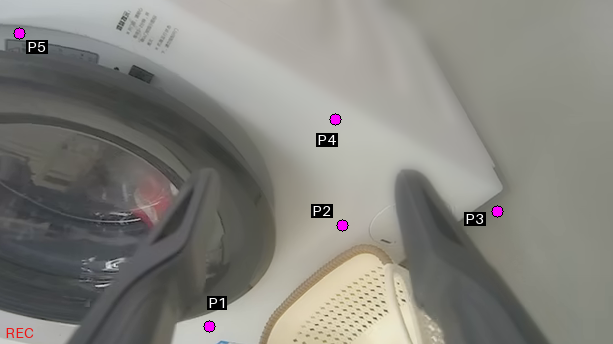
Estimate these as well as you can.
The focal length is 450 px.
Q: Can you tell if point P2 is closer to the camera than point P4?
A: no
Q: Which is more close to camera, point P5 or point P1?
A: point P5
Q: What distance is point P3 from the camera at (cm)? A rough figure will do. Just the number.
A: 57
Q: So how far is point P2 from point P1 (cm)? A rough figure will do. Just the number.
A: 31
